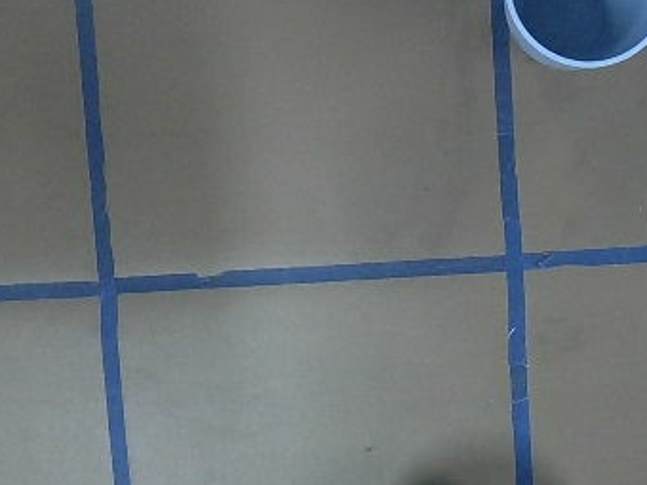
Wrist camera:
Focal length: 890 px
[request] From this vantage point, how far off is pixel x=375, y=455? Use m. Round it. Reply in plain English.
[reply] Pixel x=375, y=455 has a depth from the camera of 0.54 metres.
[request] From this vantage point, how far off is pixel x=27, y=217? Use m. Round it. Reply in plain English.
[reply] Pixel x=27, y=217 has a depth from the camera of 0.56 metres.
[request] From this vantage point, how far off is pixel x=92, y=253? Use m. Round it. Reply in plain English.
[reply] Pixel x=92, y=253 has a depth from the camera of 0.55 metres.
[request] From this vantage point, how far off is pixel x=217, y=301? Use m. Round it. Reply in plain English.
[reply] Pixel x=217, y=301 has a depth from the camera of 0.55 metres.
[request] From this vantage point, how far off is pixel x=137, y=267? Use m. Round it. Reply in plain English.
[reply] Pixel x=137, y=267 has a depth from the camera of 0.55 metres.
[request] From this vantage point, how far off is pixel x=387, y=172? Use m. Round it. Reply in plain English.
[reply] Pixel x=387, y=172 has a depth from the camera of 0.52 metres.
